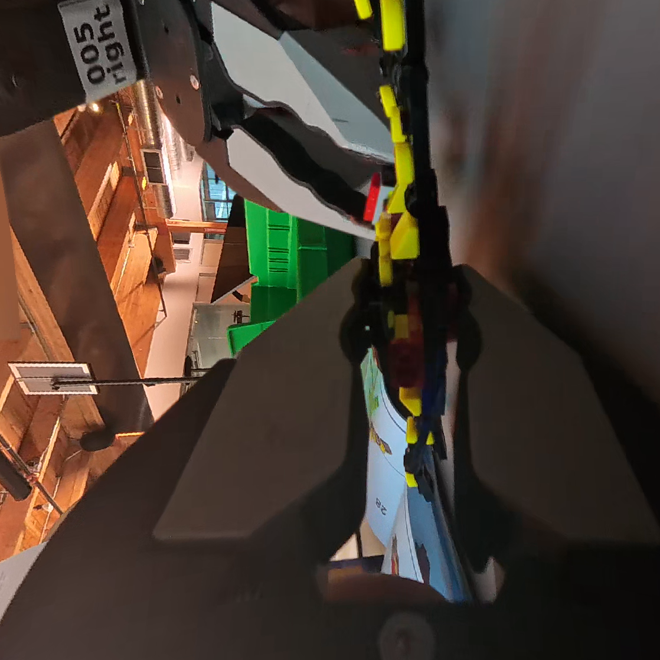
The point at (x=288, y=355) to the point at (x=561, y=26), how far (inches)? Return JSON.
Answer: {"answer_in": 4.0}
Which lies at a shorter distance from the camera: the point at (x=562, y=510) or the point at (x=288, y=355)? Return JSON.
Answer: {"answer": "point at (x=562, y=510)"}
Now determine: the point at (x=373, y=624) or the point at (x=418, y=201), which is farther from the camera? Return JSON.
Answer: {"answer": "point at (x=418, y=201)"}
For my depth test, please say which of the point at (x=213, y=554) and the point at (x=40, y=468) is the farther object. Return JSON.
Answer: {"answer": "point at (x=40, y=468)"}
How far is the point at (x=561, y=26) from me, looking through this camera (inches)? Return JSON.
Answer: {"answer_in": 4.1}
